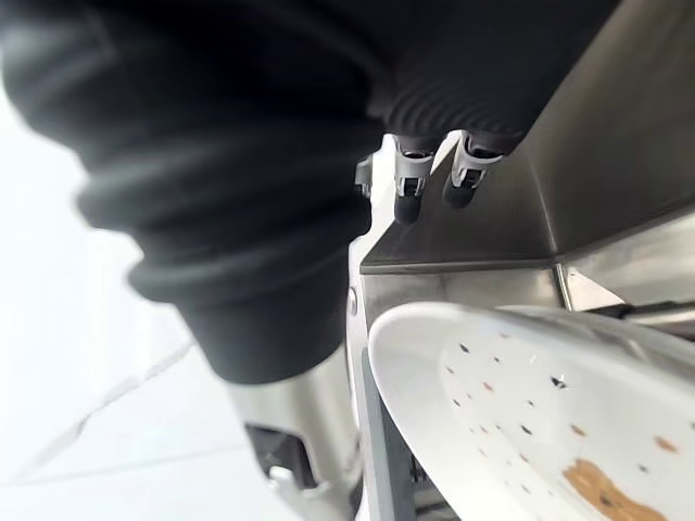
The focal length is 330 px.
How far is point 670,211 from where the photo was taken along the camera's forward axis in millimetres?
190

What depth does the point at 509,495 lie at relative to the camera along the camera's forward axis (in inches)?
6.68

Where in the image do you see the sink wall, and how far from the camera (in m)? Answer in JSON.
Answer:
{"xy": [608, 142], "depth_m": 0.169}

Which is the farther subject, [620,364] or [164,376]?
[164,376]

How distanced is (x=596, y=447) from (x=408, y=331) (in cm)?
8.0

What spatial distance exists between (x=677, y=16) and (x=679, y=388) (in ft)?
0.414

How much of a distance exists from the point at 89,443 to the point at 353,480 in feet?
1.276

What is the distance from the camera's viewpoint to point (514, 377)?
13.9cm

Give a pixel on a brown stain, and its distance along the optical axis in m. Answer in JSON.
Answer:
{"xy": [608, 488], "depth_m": 0.123}

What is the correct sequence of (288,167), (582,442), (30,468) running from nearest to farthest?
(288,167) → (582,442) → (30,468)

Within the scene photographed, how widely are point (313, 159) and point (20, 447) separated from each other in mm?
461

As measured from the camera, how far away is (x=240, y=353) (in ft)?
0.209

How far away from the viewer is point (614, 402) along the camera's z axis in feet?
0.346

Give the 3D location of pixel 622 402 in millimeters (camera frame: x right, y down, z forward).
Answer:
(89, 41, 102)

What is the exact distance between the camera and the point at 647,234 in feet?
0.683

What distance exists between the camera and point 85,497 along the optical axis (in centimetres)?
32.7

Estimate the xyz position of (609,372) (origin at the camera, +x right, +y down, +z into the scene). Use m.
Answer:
(0.061, 0.022, 0.074)

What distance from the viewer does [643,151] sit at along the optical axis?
164mm

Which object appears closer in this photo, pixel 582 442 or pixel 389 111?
pixel 389 111
